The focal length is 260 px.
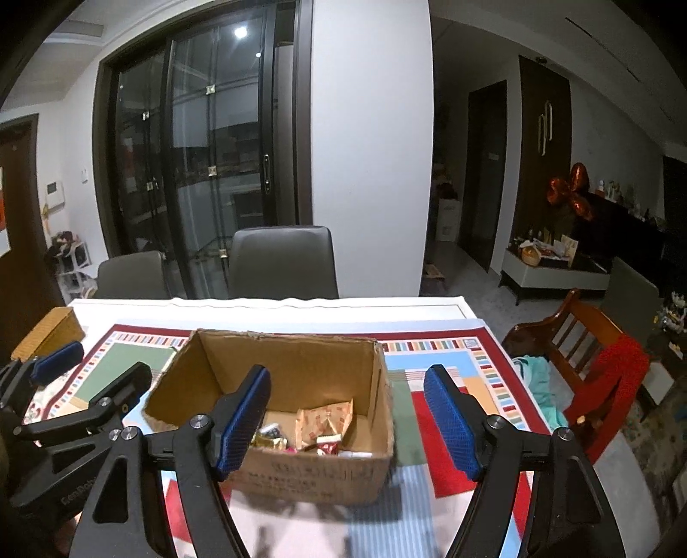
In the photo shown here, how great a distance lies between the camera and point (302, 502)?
0.241m

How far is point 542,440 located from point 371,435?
0.292 m

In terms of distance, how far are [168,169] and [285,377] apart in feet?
5.219

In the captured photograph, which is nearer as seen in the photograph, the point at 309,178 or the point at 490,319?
the point at 309,178

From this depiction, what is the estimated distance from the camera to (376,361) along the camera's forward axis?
0.917ft

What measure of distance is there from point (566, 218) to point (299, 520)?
9.430ft

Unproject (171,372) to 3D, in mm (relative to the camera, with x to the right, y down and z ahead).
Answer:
(-192, 84, 235)

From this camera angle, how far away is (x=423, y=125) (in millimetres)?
1048

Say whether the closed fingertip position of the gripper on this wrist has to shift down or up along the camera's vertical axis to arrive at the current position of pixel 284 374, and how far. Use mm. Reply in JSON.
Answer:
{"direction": "down", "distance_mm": 62}

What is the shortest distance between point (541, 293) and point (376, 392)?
8.108 feet

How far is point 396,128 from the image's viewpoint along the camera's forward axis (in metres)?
1.063

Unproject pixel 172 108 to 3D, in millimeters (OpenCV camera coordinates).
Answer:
(-1037, -1107, 1009)

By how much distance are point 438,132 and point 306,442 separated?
396.9 centimetres

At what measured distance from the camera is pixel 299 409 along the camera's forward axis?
13.54 inches

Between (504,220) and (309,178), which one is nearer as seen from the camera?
(309,178)

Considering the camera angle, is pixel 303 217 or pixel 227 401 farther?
pixel 303 217

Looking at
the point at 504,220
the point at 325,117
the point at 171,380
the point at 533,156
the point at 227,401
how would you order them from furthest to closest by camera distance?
1. the point at 504,220
2. the point at 533,156
3. the point at 325,117
4. the point at 171,380
5. the point at 227,401

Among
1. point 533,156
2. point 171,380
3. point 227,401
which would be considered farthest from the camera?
point 533,156

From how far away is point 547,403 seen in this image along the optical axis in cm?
51.0

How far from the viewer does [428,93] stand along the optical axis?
3.150 feet

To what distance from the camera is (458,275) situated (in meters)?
2.492

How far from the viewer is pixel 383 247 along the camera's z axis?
1.364 meters

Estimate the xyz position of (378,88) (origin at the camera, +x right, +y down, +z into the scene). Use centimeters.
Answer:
(14.4, -97.0, 95.7)

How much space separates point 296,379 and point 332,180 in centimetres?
109.4

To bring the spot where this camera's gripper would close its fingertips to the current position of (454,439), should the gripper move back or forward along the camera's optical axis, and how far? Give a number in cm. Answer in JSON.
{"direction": "back", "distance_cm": 5.2}

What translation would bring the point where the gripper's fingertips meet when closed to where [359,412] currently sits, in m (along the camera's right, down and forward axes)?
(0.015, 0.128, 0.220)

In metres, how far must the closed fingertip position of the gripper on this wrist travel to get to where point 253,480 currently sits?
0.193
